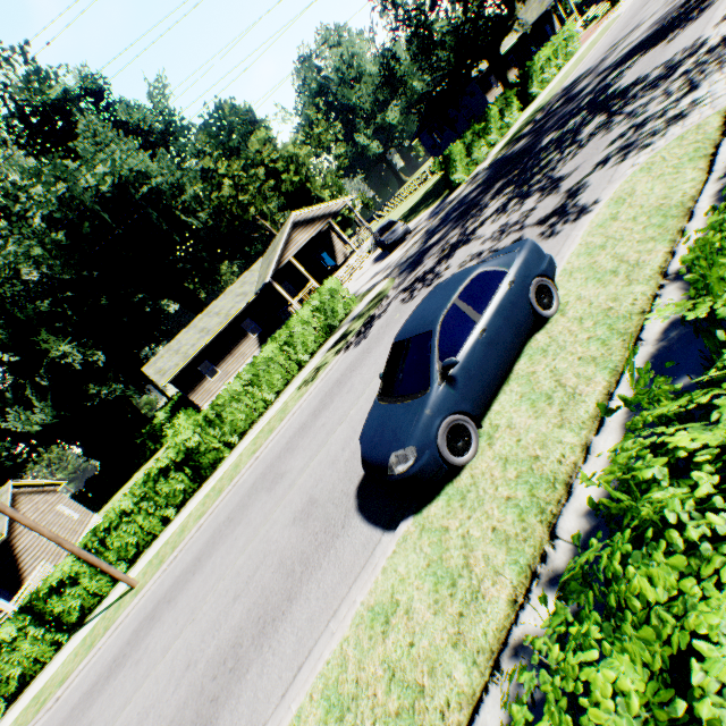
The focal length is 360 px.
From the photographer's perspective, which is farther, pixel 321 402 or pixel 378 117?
pixel 378 117

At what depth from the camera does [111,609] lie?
39.1 ft

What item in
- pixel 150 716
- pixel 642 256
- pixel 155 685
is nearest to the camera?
pixel 642 256

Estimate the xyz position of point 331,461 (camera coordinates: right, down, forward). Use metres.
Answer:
(-0.73, 2.30, 8.51)

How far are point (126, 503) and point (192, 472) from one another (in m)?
2.63

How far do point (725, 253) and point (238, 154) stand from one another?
53.6 meters

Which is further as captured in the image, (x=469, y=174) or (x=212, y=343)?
(x=212, y=343)

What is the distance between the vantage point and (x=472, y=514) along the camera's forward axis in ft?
14.7

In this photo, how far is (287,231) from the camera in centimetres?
2794

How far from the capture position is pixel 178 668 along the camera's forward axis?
6840 millimetres

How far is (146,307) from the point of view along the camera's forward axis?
3834 centimetres

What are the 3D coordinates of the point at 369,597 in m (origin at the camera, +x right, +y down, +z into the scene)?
(0.08, 3.03, 4.70)

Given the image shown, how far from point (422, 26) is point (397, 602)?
113 feet

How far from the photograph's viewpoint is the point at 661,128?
338 inches

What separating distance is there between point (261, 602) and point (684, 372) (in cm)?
719

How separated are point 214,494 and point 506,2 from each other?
38.7 m

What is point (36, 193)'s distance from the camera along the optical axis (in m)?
36.4

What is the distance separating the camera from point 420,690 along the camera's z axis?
3463mm

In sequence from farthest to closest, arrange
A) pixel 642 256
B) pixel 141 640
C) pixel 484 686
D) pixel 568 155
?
1. pixel 568 155
2. pixel 141 640
3. pixel 642 256
4. pixel 484 686

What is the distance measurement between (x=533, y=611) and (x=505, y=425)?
7.81 ft

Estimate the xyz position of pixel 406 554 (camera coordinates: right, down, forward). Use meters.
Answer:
(0.57, 2.51, 4.77)

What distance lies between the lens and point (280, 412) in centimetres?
1466

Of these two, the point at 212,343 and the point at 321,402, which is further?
the point at 212,343
